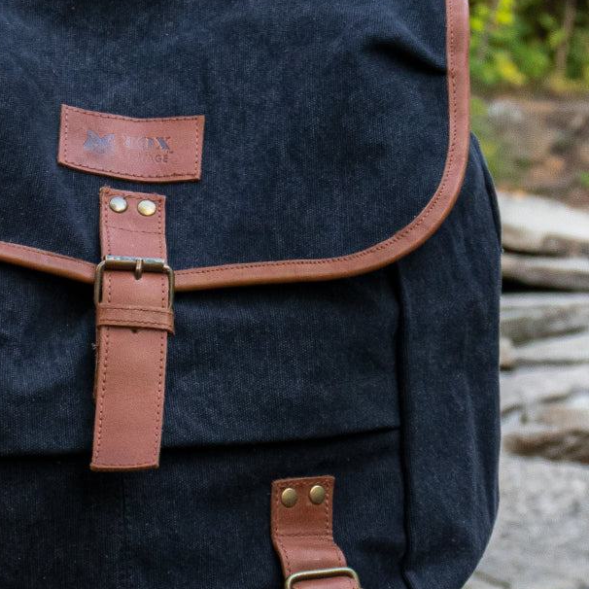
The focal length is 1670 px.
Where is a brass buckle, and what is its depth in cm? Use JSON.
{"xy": [136, 271], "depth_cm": 75.6}
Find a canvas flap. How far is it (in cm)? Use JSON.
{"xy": [149, 56], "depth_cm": 82.0}
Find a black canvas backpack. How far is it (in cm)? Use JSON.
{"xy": [127, 312], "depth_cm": 75.0}
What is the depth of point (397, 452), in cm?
79.8
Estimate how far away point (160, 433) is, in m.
0.748
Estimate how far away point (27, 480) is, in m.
0.757
